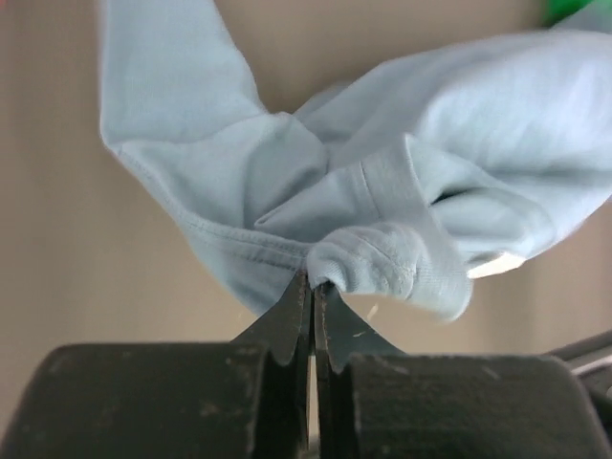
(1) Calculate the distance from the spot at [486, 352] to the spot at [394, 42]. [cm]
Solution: The distance is about 37.8 cm.
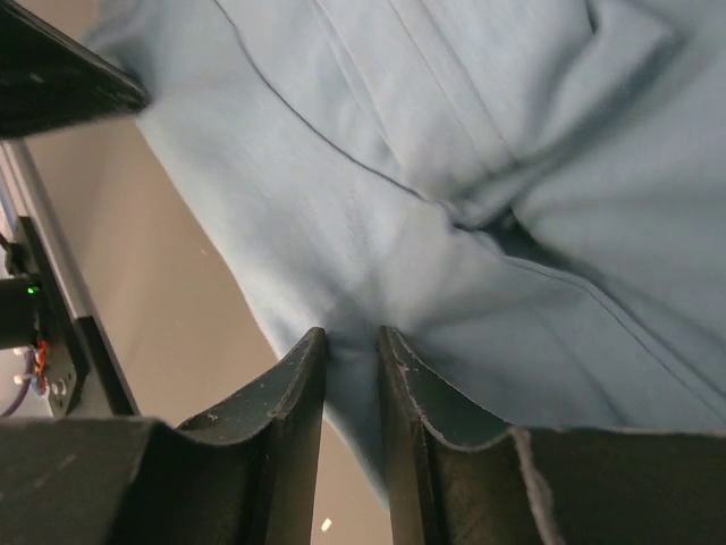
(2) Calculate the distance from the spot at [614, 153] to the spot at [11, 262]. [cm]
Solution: The distance is about 53.7 cm.
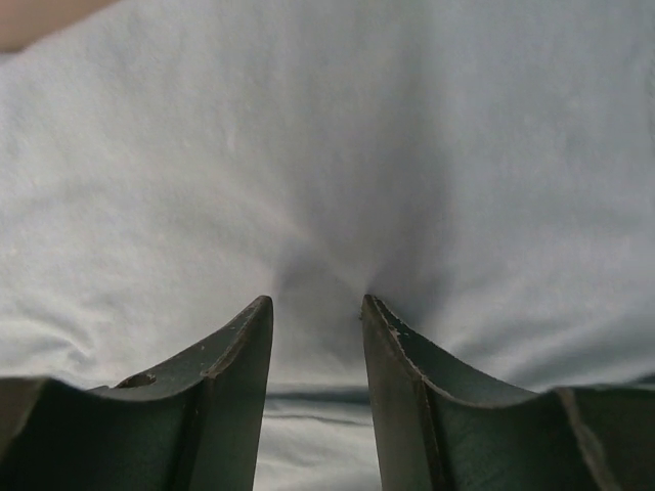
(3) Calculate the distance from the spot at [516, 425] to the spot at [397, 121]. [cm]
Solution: The distance is about 10.8 cm.
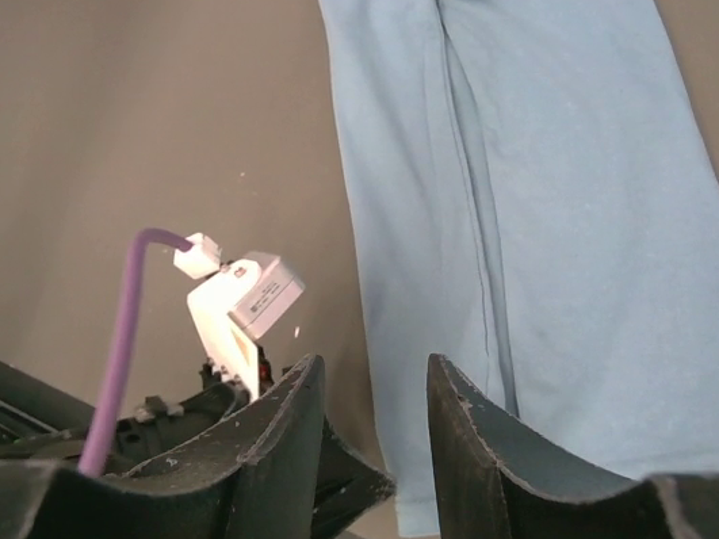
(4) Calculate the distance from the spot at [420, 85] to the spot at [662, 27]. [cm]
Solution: The distance is about 17.8 cm.
